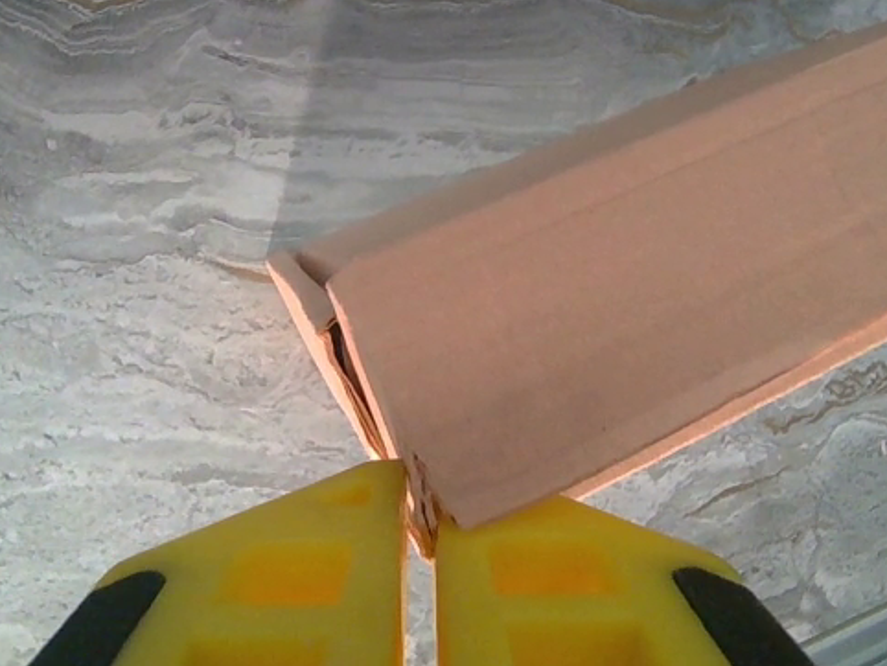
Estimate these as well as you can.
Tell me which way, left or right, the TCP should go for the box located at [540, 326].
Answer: right
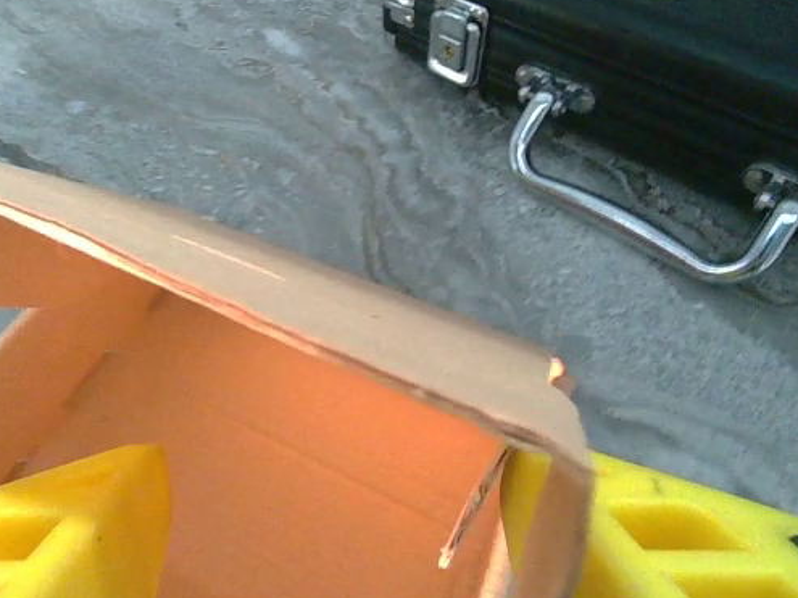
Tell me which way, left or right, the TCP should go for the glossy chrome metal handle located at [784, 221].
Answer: right
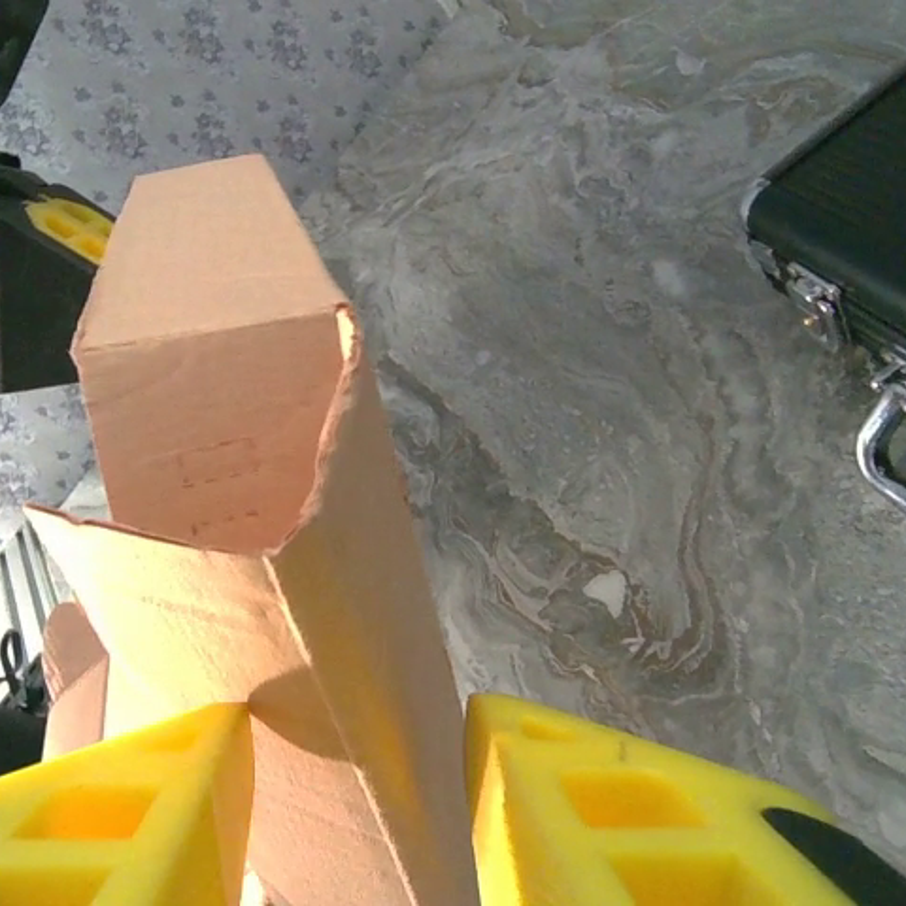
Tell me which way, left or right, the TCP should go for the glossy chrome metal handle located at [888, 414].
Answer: right
